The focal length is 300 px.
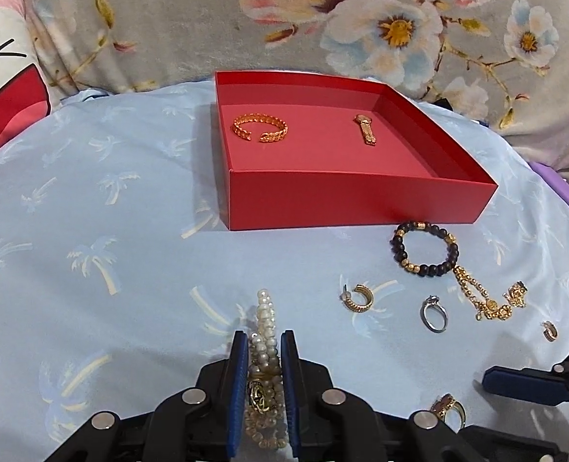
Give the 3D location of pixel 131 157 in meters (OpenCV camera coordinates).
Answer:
(-0.149, -0.076, 0.263)

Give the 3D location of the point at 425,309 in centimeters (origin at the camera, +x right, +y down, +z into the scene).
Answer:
(8.9, 4.7, 16.9)

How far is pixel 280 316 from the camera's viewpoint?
0.508 ft

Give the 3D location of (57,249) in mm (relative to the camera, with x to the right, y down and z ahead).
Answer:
(-157, 9, 165)

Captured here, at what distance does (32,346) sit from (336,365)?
0.16m

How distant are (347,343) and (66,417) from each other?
0.15 meters

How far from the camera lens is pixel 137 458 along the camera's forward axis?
0.05 metres

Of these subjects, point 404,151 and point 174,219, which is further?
point 404,151

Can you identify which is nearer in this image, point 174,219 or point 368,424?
point 368,424

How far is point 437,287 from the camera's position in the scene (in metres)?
0.19

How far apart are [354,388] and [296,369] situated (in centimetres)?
5.8

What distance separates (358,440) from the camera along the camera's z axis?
2.25 inches

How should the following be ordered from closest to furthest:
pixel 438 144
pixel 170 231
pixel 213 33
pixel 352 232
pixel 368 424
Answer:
1. pixel 368 424
2. pixel 170 231
3. pixel 352 232
4. pixel 438 144
5. pixel 213 33

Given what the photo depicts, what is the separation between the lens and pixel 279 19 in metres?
0.39

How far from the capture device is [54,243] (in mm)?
168

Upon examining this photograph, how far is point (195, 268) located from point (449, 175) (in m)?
0.28

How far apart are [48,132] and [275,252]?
347 mm

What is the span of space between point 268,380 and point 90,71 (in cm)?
55.6

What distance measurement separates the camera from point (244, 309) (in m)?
0.15

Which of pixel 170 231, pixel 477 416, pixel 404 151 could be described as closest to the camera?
pixel 477 416

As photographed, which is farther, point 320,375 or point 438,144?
point 438,144

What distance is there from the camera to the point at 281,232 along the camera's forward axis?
0.681 ft

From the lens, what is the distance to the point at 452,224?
252 millimetres
